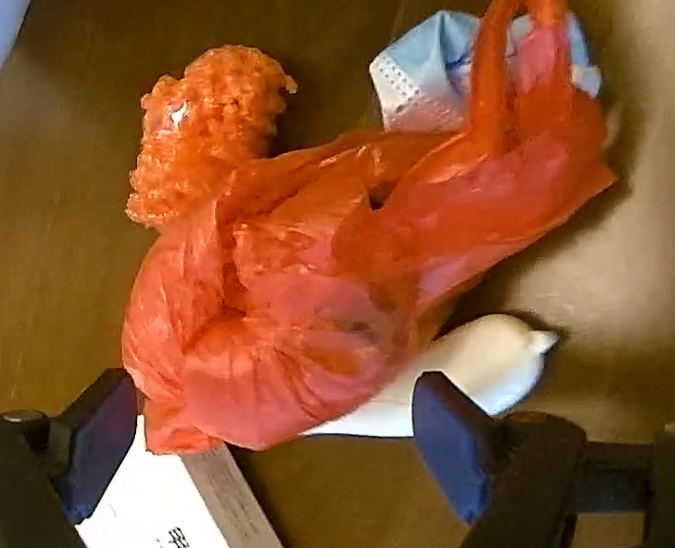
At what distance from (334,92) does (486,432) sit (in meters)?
0.142

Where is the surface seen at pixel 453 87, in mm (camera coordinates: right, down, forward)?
(29, -46, 168)

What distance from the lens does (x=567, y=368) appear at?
18.0cm

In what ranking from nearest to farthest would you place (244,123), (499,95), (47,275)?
(499,95), (244,123), (47,275)

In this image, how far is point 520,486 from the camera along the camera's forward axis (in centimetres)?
8.5

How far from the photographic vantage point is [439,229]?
15.5cm

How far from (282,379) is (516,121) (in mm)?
77

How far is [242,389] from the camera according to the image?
0.523 ft

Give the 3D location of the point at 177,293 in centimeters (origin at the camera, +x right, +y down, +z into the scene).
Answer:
(-3.9, 0.5, 16.7)

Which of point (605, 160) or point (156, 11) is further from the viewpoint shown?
point (156, 11)

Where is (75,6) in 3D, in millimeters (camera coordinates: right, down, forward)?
(-119, -122, 290)

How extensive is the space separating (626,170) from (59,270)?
22.9 centimetres

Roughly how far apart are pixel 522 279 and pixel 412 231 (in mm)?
47

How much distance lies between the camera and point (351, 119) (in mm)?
215

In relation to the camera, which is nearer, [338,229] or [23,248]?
[338,229]

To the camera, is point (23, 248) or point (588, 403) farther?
point (23, 248)

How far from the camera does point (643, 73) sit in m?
0.169

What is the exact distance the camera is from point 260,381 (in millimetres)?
158

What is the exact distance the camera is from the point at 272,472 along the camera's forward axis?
8.83 inches

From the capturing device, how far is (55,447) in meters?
0.101

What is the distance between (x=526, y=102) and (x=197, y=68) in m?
0.109

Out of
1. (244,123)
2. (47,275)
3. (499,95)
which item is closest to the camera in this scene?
(499,95)

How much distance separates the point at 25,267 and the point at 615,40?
0.262m
